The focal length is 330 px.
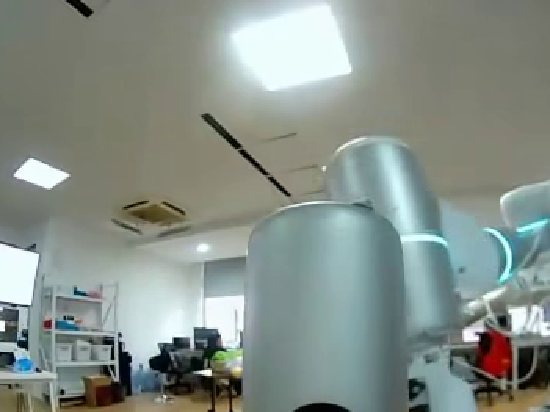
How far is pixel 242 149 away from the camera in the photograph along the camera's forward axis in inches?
120.67

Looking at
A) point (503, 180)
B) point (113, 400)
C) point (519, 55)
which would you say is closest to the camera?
point (519, 55)

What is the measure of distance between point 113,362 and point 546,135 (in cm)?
596.7

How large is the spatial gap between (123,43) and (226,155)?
157.2 cm

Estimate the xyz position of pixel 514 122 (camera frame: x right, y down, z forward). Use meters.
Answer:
(1.990, -0.848, 2.278)

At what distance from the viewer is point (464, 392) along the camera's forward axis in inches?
7.58

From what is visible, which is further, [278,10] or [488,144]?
[488,144]

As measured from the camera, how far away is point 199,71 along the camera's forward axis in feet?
6.969

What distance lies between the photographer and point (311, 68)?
2.023 metres

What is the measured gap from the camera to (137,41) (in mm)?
1817

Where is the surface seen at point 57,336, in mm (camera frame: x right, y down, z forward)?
(-3042, 1503, 3545)

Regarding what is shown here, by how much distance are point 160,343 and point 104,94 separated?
13.675 feet

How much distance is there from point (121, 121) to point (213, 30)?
1.193 meters

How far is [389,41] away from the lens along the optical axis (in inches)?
71.92

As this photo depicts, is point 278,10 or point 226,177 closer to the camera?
point 278,10

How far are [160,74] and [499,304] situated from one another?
245.8cm

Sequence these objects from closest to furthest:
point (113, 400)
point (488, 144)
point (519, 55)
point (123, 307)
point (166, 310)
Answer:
point (519, 55) → point (488, 144) → point (113, 400) → point (123, 307) → point (166, 310)

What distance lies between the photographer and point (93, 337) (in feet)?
13.567

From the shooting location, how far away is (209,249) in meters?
5.477

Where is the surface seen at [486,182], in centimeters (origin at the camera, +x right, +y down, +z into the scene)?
(239.1, -38.2, 328.0)

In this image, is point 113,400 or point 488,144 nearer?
point 488,144

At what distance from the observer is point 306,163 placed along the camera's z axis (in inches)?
130.07

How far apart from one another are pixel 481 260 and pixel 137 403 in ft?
15.783
